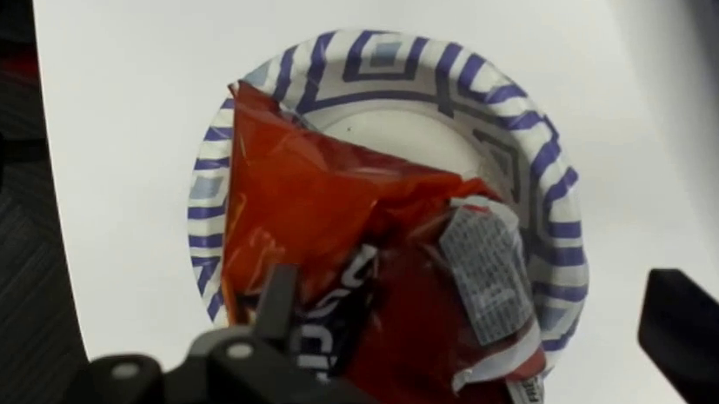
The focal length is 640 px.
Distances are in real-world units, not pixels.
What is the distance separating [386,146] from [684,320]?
0.138m

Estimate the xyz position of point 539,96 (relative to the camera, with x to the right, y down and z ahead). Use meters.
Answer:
(0.067, -0.039, 0.238)

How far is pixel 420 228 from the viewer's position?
17.3 cm

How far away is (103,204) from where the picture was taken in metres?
0.317

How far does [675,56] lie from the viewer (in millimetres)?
221

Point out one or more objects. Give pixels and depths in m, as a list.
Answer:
- small patterned bowl (562,267): 0.202 m

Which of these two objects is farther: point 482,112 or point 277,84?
point 277,84

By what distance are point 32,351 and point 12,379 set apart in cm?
10.8

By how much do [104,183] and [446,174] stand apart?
20.2 centimetres

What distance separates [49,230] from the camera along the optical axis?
1.379 meters

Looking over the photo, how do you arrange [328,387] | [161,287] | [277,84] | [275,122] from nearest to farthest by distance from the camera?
[328,387] < [275,122] < [277,84] < [161,287]

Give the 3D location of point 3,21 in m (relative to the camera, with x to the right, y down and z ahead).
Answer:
(-0.201, -0.102, 0.359)

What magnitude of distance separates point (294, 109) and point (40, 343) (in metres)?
1.437

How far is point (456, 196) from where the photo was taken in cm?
17.8

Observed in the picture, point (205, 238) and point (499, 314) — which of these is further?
point (205, 238)

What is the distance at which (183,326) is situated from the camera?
0.311 meters

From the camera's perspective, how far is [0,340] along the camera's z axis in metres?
1.487

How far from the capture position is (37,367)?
1460 mm
